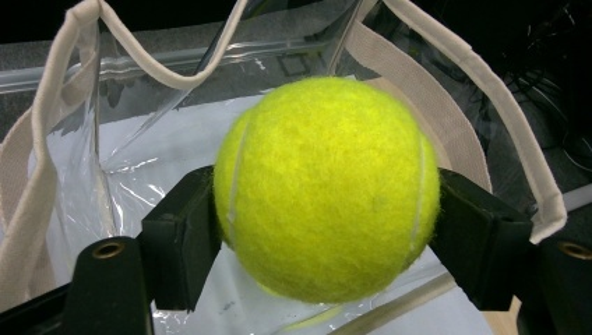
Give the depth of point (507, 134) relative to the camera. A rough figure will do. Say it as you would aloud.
Seven inches.
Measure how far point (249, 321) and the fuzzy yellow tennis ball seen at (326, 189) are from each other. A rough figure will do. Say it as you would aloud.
Ten inches.
